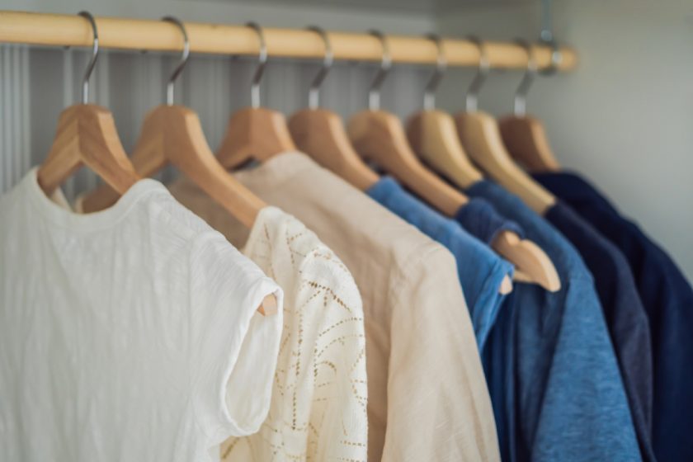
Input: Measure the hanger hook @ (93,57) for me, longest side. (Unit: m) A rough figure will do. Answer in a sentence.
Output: I'd guess 0.1 meters.
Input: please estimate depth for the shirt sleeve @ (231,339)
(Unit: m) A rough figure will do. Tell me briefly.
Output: 1.1 meters.
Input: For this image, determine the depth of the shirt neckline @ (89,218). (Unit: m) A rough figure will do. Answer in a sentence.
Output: That's 1.3 meters.
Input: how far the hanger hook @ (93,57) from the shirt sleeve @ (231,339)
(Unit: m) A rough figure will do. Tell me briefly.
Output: Looks like 0.4 meters.
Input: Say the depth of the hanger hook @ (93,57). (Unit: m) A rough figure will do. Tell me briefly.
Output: Estimated at 1.3 meters.
